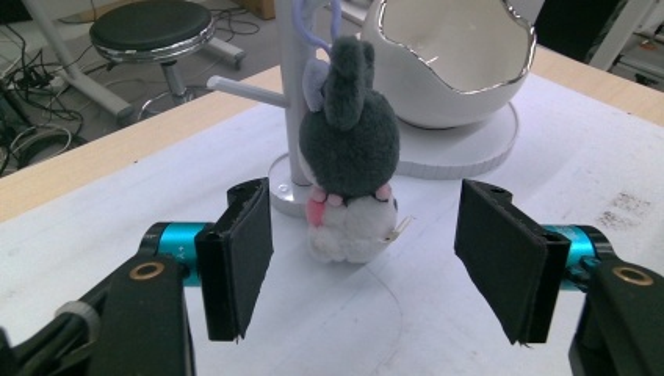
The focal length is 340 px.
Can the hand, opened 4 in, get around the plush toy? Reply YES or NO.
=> YES
